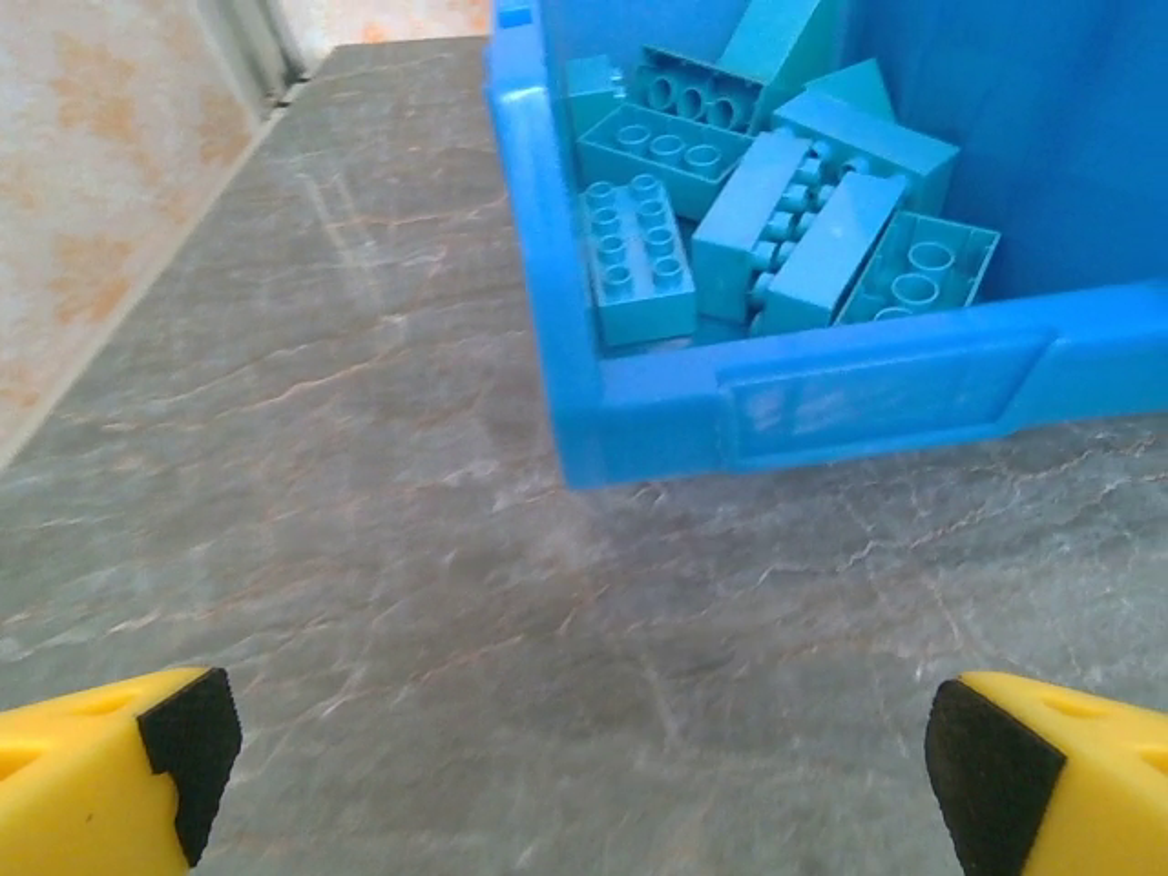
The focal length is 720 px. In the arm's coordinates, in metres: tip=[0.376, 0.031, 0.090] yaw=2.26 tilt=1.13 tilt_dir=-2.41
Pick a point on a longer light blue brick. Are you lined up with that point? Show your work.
Longer light blue brick: pixel (858, 141)
Spot straight below the gripper: (624, 829)
Error right in the picture ~ 0.090 m
Error up in the picture ~ 0.198 m
Picture right, in the arm's axes = (cos(yaw), sin(yaw)) = (cos(2.26), sin(2.26)) = (-0.636, 0.772)
Picture up, in the arm's axes = (-sin(yaw), cos(yaw)) = (-0.772, -0.636)
Move = error right * picture right + error up * picture up = 0.090 * (-0.636, 0.772) + 0.198 * (-0.772, -0.636) = (-0.210, -0.056) m
Goal = tip + move = (0.376, 0.031) + (-0.210, -0.056) = (0.166, -0.025) m
Distance to move = sqrt((-0.210)**2 + (-0.056)**2) = 0.217 m
Lined up (within 0.02 m)? 0.217 >= 0.02, so no
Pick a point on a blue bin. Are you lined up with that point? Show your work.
Blue bin: pixel (1044, 90)
Spot straight below the gripper: (624, 829)
Error right in the picture ~ 0.125 m
Error up in the picture ~ 0.161 m
Picture right, in the arm's axes = (cos(yaw), sin(yaw)) = (cos(2.26), sin(2.26)) = (-0.636, 0.772)
Picture up, in the arm's axes = (-sin(yaw), cos(yaw)) = (-0.772, -0.636)
Move = error right * picture right + error up * picture up = 0.125 * (-0.636, 0.772) + 0.161 * (-0.772, -0.636) = (-0.204, -0.006) m
Goal = tip + move = (0.376, 0.031) + (-0.204, -0.006) = (0.172, 0.025) m
Distance to move = sqrt((-0.204)**2 + (-0.006)**2) = 0.204 m
Lined up (within 0.02 m)? 0.204 >= 0.02, so no
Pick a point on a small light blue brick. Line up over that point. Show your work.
Small light blue brick: pixel (690, 156)
Spot straight below the gripper: (624, 829)
Error right in the picture ~ 0.037 m
Error up in the picture ~ 0.217 m
Picture right, in the arm's axes = (cos(yaw), sin(yaw)) = (cos(2.26), sin(2.26)) = (-0.636, 0.772)
Picture up, in the arm's axes = (-sin(yaw), cos(yaw)) = (-0.772, -0.636)
Move = error right * picture right + error up * picture up = 0.037 * (-0.636, 0.772) + 0.217 * (-0.772, -0.636) = (-0.191, -0.109) m
Goal = tip + move = (0.376, 0.031) + (-0.191, -0.109) = (0.185, -0.078) m
Distance to move = sqrt((-0.191)**2 + (-0.109)**2) = 0.220 m
Lined up before the move (within 0.02 m)? 0.220 >= 0.02, so no
